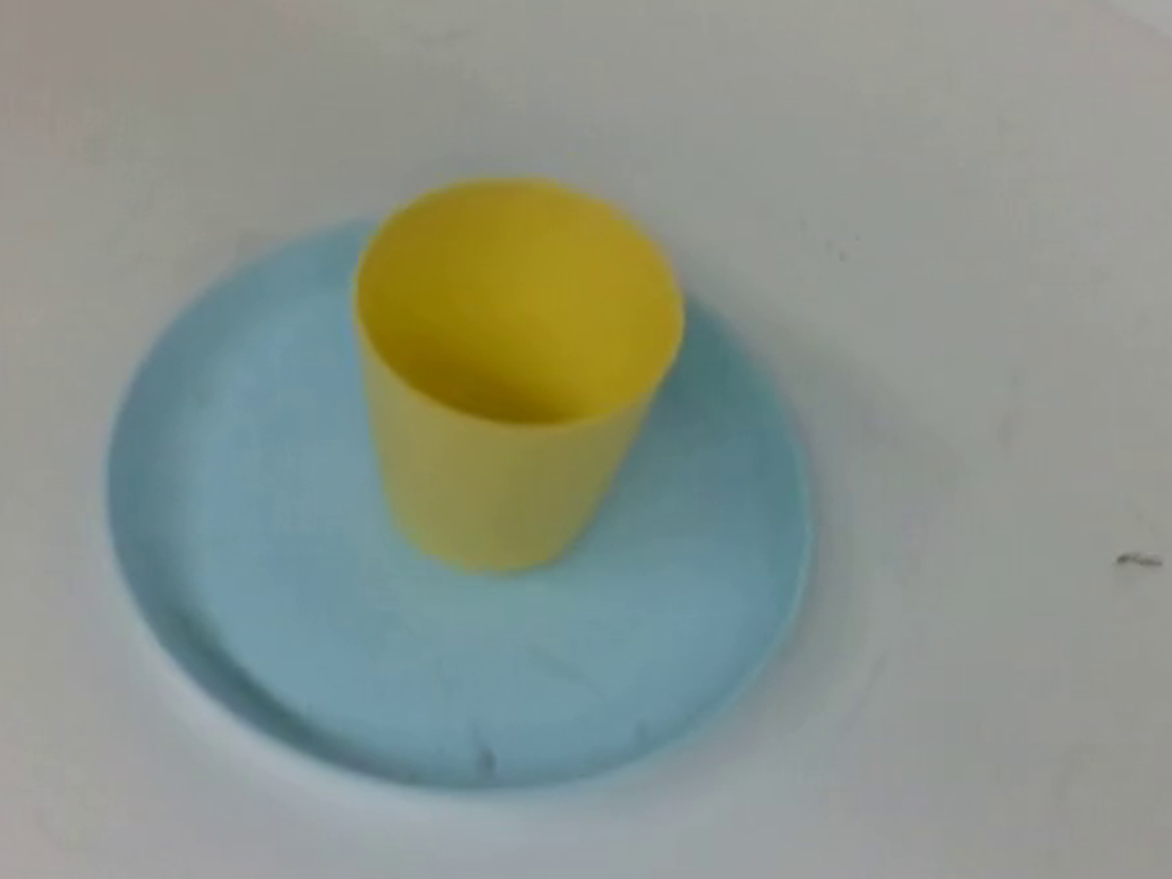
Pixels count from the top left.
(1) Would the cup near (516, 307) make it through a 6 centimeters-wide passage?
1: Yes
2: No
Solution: 2
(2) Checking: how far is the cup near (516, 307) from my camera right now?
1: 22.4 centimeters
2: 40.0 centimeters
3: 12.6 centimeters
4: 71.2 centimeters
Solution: 2
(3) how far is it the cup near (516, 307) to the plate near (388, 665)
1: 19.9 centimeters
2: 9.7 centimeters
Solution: 2
